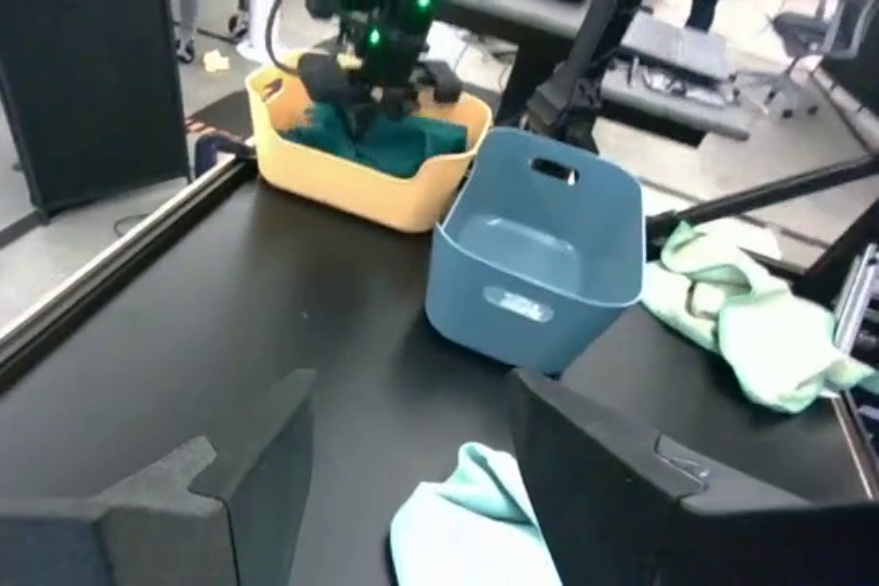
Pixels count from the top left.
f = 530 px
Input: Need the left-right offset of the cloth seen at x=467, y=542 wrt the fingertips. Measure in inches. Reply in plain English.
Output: Seen from the wrist camera, the cloth seen at x=467, y=542 is offset from the fingertips by 2.2 in to the right.
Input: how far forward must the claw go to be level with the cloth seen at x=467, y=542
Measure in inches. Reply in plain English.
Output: In the gripper's forward direction, the gap from the tips to the cloth seen at x=467, y=542 measures 6.5 in.
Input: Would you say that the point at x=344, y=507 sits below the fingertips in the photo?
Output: Yes.
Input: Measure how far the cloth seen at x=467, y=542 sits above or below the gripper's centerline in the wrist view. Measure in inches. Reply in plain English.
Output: On the wrist cam picture, the cloth seen at x=467, y=542 is away from where the fingers aim, vertically, by 8.1 in down.
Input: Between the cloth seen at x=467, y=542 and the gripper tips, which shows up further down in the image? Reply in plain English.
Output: In the image, the cloth seen at x=467, y=542 appears further down.
